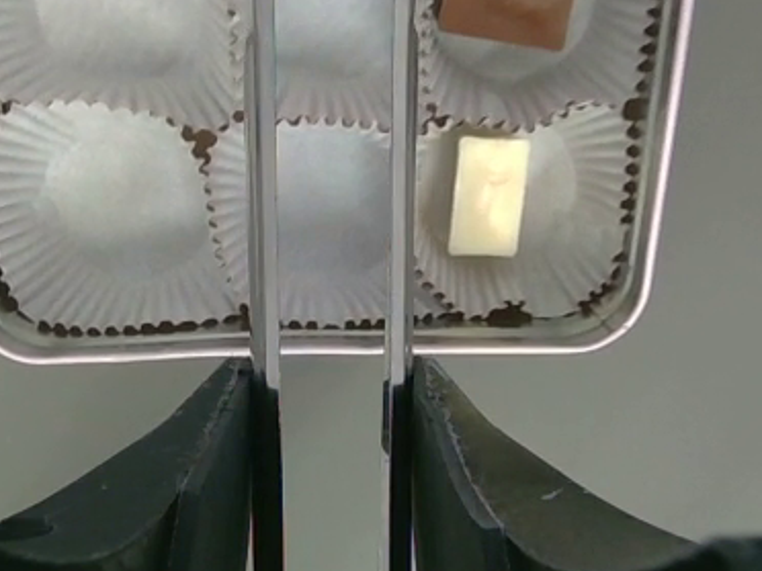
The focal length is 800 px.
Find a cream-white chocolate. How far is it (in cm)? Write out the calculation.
Pixel: (486, 193)
Edge pixels: (483, 254), (495, 138)
Apparent span = sqrt((495 - 483)^2 + (254 - 138)^2) = 117 px
Actual span ≈ 3.5 cm
Depth = focal length * actual span / apparent span = 800 * 3.5 / 117 = 23.9 cm
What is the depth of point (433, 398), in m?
0.121
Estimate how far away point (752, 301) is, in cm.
28.1
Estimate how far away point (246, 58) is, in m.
0.205
